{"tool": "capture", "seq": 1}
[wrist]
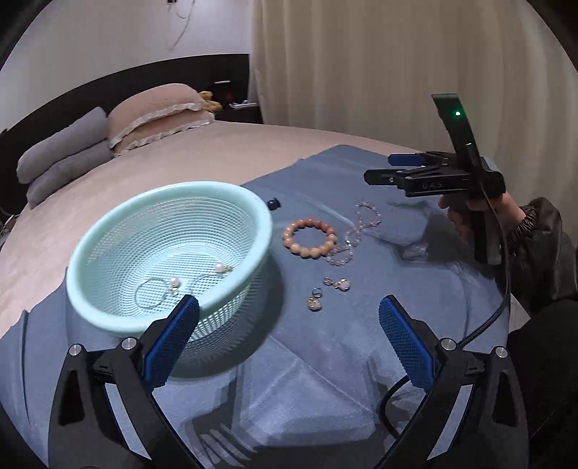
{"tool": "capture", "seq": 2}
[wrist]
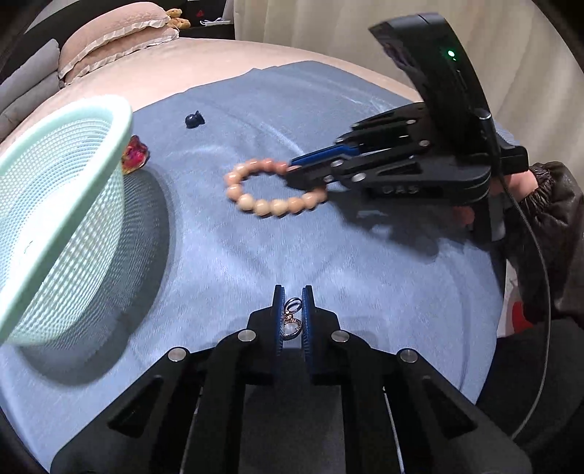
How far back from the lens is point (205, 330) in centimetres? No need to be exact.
Point (205, 330) sits about 10 cm away.
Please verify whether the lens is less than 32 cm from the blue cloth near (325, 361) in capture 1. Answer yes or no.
Yes.
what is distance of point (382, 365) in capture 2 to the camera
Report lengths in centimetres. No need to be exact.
7 cm, roughly.
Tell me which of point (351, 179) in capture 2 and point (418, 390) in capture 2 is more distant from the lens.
Point (351, 179) in capture 2 is the farther one.
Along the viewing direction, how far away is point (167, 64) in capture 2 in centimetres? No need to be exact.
Roughly 36 cm.
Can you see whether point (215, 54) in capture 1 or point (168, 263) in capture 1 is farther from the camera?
That would be point (215, 54) in capture 1.
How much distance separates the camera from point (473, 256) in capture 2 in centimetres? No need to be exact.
Roughly 16 cm.
